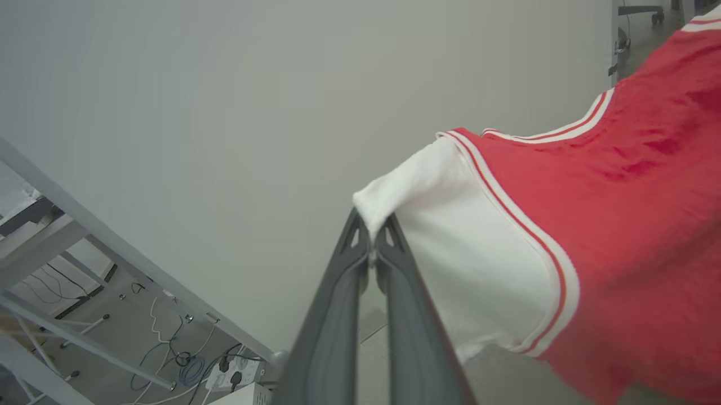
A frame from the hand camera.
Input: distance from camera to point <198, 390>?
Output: Roughly 39.3 inches.
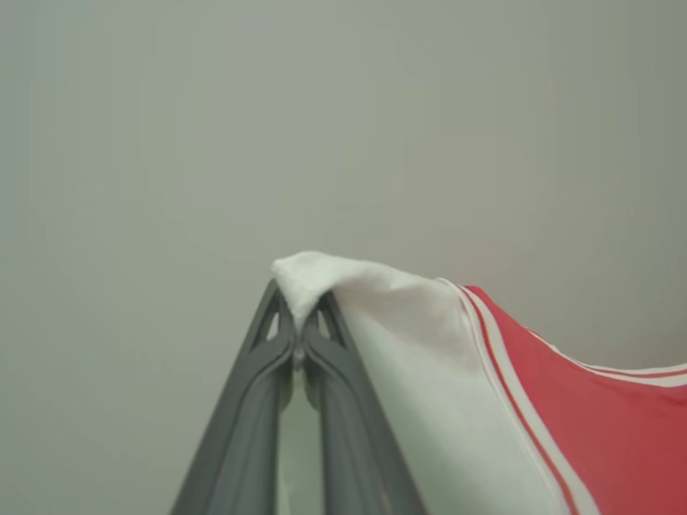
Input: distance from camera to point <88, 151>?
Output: Roughly 12.0 inches.
